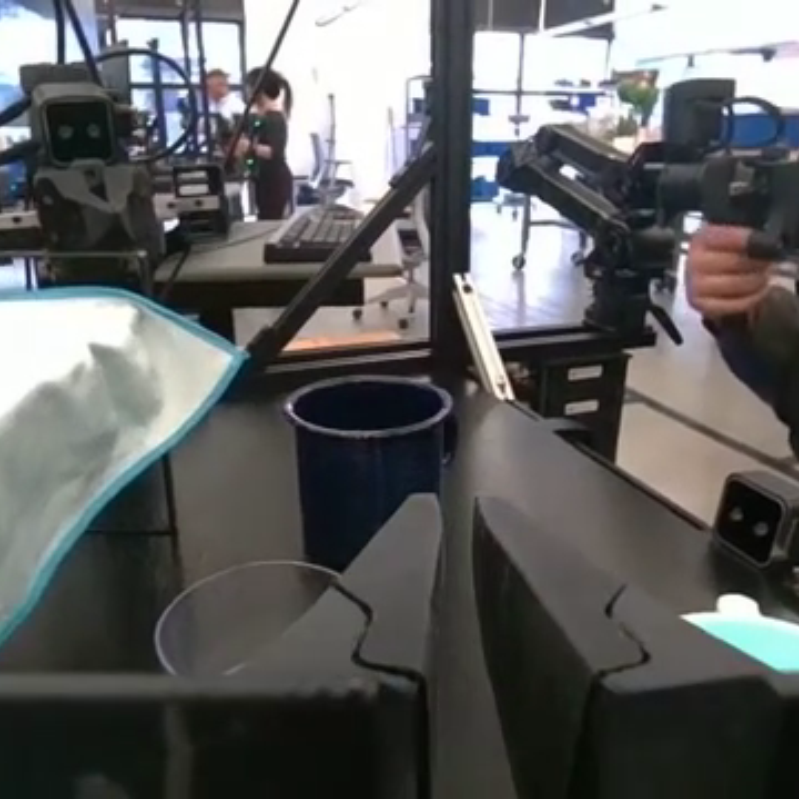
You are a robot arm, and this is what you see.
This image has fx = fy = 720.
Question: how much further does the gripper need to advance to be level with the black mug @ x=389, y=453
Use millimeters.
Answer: 269 millimeters

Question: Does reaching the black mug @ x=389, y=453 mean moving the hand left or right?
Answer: left

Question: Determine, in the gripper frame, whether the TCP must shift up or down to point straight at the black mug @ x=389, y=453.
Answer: down

